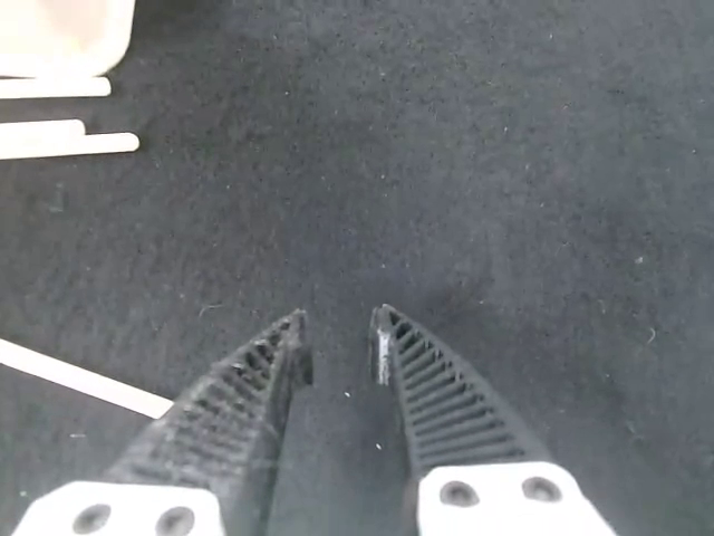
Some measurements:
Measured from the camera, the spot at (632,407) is 16cm away.
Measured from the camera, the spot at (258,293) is 16cm away.
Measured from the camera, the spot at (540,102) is 19cm away.
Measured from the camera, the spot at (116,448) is 15cm away.
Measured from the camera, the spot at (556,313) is 17cm away.
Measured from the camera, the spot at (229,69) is 18cm away.
